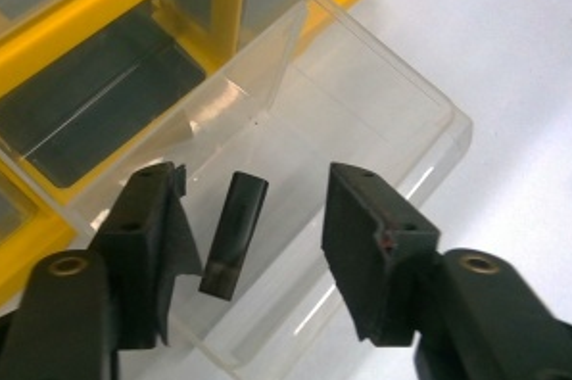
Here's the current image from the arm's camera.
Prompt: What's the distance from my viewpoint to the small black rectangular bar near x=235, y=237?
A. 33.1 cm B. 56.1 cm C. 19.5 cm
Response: C

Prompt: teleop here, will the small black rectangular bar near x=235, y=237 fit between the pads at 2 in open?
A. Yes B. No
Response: A

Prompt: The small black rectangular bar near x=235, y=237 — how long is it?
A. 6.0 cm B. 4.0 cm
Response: A

